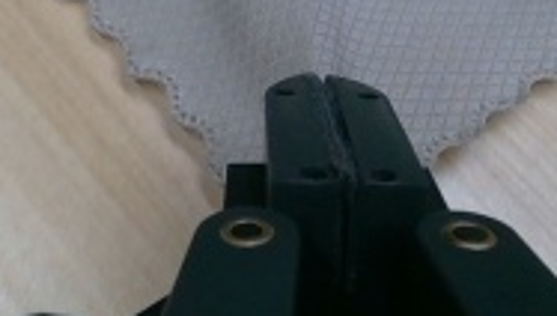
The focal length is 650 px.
Which object has the greater depth, point (x=22, y=46) or point (x=439, y=263)?

point (x=22, y=46)

Point (x=522, y=40): less than 90 mm from camera?

no

distance from point (x=352, y=43) to point (x=439, y=263)? Report lengths in mm.

69

is point (x=481, y=28) further away than 60 mm from cam

yes

From this vantage point, how far off is point (x=516, y=13)? Report lengths in mm.

137

Give the depth of point (x=123, y=34) relative to the camera. Report lengths in mm.

125

From point (x=522, y=40), how far is point (x=516, y=13)? Report lengths in mm.

8

